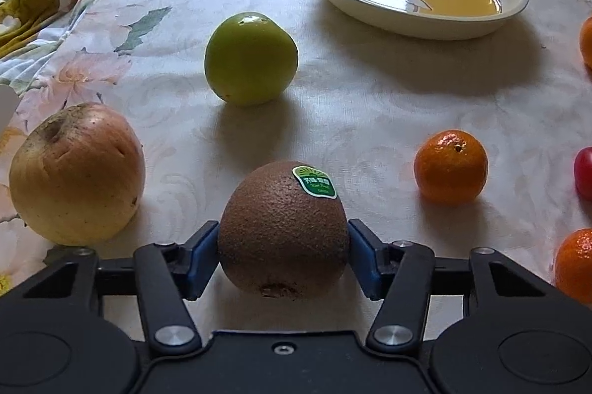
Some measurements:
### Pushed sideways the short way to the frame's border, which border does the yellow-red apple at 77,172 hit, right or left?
Left

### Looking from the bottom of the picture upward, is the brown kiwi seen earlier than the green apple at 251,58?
Yes

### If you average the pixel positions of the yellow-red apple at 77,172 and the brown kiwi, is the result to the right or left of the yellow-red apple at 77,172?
Right

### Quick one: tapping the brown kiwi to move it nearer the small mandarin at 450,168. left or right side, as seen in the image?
Left

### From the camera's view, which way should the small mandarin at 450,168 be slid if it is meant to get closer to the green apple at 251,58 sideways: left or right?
Left

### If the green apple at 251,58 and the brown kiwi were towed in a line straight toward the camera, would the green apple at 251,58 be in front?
No

